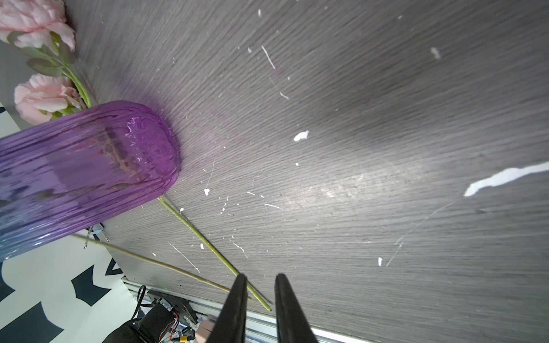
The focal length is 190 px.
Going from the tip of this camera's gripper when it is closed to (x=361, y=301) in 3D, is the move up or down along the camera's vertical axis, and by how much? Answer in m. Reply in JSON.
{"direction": "down", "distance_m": 0.063}

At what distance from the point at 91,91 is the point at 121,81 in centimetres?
8.6

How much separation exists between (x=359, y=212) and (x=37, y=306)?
83.7 cm

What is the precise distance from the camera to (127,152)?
18.9 centimetres

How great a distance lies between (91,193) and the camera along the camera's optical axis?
17.2cm

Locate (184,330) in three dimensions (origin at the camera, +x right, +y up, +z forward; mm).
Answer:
(-187, -348, 451)

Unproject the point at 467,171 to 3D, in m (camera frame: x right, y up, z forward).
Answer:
(0.114, 0.001, 0.107)

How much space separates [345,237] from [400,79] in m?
0.115

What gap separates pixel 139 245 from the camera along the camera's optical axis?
42.7 cm

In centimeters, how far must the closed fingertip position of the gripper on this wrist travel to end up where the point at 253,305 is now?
23.5

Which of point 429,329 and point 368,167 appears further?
point 429,329

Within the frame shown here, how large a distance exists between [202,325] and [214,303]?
7.1 centimetres

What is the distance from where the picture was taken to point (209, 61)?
0.159 meters

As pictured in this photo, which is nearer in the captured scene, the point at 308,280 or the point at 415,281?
the point at 415,281

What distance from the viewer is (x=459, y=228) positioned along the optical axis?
11.9cm

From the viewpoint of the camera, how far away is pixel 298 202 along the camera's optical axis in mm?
172

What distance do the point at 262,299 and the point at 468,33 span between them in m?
0.302

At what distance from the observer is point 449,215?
0.119 metres

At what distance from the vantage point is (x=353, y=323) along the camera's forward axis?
0.198m

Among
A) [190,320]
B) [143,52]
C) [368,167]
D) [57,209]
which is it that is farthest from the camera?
[190,320]

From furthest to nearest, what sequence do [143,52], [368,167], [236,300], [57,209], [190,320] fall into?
[190,320] → [143,52] → [57,209] → [368,167] → [236,300]

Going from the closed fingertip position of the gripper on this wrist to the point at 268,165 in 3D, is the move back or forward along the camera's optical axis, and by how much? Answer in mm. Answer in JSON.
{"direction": "forward", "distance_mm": 77}

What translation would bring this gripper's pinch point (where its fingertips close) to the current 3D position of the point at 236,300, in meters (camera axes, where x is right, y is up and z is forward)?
(-0.010, 0.004, -0.020)

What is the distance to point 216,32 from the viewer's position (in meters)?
0.146

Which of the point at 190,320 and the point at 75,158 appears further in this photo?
the point at 190,320

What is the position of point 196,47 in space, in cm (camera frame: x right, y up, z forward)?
(-5.7, 9.9, 16.0)

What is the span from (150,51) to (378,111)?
20.7cm
